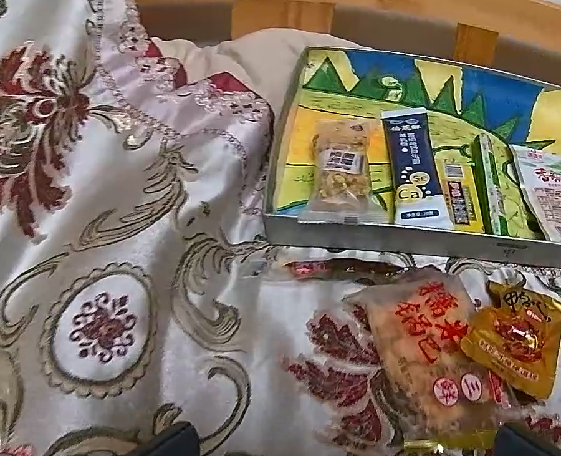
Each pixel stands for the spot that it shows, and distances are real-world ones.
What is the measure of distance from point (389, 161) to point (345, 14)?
8.13 inches

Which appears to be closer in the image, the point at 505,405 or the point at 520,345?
the point at 505,405

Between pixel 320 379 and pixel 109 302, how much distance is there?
0.12 m

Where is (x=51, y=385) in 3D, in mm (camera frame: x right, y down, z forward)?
(-110, 67, 188)

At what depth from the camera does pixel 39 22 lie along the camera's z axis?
33.4 cm

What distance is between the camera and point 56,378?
0.19 meters

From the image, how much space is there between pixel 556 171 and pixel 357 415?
31.8 centimetres

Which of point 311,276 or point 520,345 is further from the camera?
point 311,276

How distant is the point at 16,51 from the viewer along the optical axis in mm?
315

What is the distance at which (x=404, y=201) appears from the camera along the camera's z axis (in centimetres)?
34.3

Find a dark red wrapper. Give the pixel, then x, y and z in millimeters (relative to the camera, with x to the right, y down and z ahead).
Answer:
[345, 270], at (43, 28, 307)

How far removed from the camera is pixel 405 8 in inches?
18.13

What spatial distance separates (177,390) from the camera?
232mm

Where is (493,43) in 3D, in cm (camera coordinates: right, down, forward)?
(22.8, -22.0, 45.5)

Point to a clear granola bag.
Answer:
[343,175]

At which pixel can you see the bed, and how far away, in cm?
(108,231), 27.2 cm

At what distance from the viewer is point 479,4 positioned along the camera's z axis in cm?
43.6

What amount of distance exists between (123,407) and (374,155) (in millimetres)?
302

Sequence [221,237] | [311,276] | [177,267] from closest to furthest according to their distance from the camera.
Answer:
[177,267]
[311,276]
[221,237]

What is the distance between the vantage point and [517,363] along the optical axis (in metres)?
0.23
